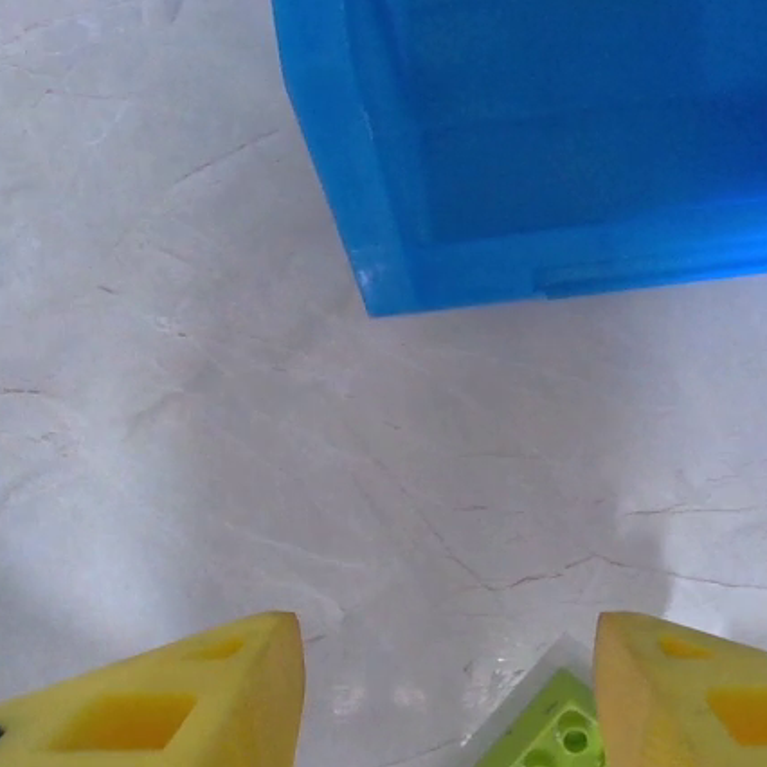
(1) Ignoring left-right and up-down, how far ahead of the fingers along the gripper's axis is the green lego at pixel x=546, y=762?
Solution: 7 cm
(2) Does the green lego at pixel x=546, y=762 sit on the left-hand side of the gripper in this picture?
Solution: no
